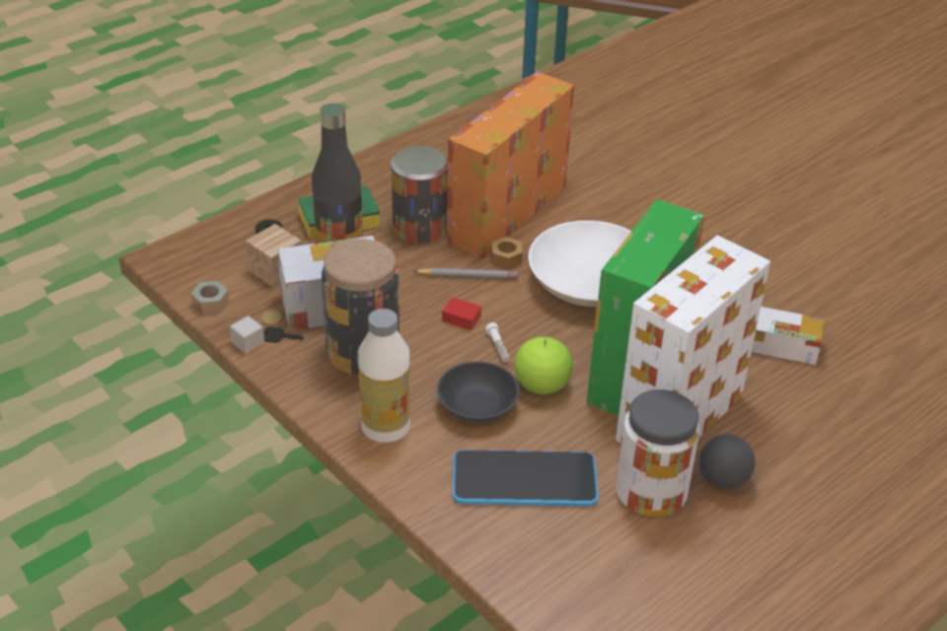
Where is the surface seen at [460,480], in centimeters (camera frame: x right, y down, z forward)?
(-1.4, 17.6, 142.7)

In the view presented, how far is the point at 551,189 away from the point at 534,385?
0.40 meters

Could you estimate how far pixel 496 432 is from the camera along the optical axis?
4.904 feet

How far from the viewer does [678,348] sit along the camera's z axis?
134.8 cm

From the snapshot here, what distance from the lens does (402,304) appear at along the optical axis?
165.9 cm

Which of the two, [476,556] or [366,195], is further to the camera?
[366,195]

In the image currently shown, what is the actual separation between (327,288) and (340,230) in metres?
0.17

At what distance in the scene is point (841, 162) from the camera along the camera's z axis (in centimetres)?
192.2

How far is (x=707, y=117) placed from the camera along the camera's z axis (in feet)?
6.58

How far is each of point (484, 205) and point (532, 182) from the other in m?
0.12

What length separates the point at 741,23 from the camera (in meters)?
2.23

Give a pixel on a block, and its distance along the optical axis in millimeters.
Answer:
[462,314], 1622 millimeters

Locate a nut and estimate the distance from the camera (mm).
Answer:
(506, 253), 1708 mm

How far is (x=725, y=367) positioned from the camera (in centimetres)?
145.7

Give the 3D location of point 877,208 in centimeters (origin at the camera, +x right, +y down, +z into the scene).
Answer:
(55.5, -14.7, 183.7)

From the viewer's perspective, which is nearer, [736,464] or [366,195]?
[736,464]

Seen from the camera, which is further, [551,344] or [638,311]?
[551,344]

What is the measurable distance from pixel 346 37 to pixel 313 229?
6.242 feet

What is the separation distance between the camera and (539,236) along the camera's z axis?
5.597ft
